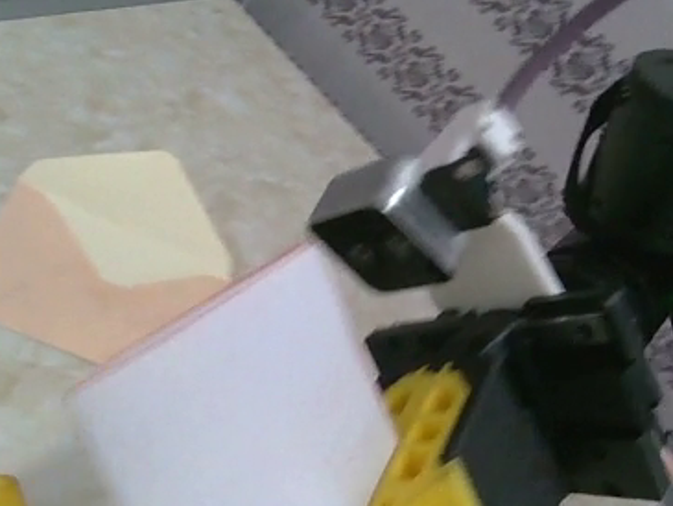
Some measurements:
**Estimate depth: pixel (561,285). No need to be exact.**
27 cm

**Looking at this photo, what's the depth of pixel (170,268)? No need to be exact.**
52 cm

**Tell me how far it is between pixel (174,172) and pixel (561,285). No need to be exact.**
39 cm

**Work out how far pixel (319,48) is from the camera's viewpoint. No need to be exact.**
86 cm

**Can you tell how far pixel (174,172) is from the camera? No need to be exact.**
58 cm

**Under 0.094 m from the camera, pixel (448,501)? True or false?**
false

